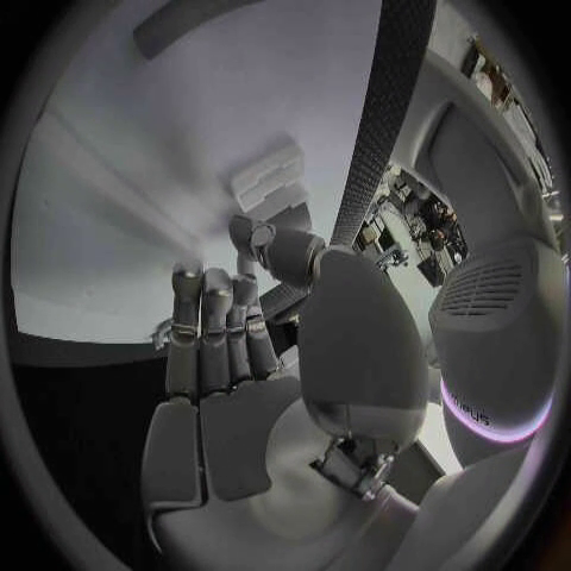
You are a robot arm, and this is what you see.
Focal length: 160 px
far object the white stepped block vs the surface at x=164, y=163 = the white stepped block
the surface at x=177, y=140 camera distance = 62mm
